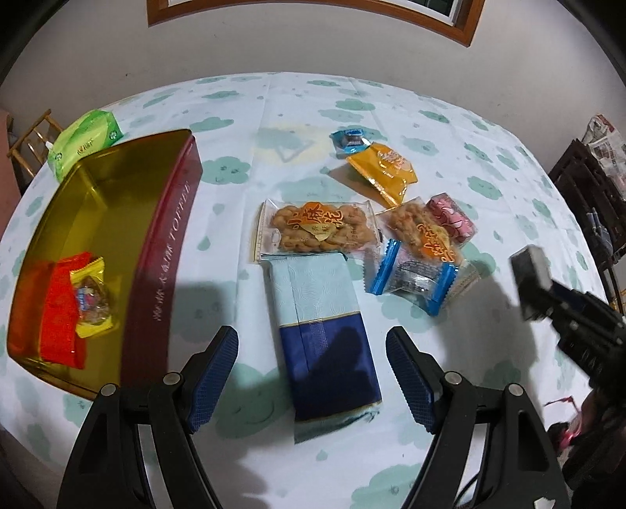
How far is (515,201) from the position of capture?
0.274m

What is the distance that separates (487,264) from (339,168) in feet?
0.618

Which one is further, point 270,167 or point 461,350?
point 270,167

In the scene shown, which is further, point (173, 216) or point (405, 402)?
point (173, 216)

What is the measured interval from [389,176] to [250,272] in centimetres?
15.4

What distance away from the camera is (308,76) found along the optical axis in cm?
40.3

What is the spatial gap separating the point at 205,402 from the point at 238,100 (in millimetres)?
414

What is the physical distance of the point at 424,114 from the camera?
14.41 inches

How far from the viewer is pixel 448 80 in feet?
2.738

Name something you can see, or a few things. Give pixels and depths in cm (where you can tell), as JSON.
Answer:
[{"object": "blue-ended clear wrapper", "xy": [415, 280]}, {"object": "green tissue pack", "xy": [84, 143]}, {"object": "small blue sweet", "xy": [350, 141], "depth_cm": 24.4}, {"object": "pink packet", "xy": [450, 217], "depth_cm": 18.3}, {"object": "orange packet", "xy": [384, 168], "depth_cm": 21.2}, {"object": "yellow-wrapped sweet", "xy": [92, 298]}]

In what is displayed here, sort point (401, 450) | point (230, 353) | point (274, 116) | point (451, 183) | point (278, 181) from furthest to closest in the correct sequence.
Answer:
point (274, 116) > point (451, 183) > point (278, 181) > point (401, 450) > point (230, 353)

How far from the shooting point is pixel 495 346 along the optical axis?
162 mm

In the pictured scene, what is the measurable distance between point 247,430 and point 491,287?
244mm

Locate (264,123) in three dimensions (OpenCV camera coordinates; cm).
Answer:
(-6.3, -19.0, 27.8)

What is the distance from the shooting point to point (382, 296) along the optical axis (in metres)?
0.176

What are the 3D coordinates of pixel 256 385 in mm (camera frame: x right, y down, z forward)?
(-36, 76, 138)

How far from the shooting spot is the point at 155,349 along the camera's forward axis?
12.1 cm

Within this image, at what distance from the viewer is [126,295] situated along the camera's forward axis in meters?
0.154
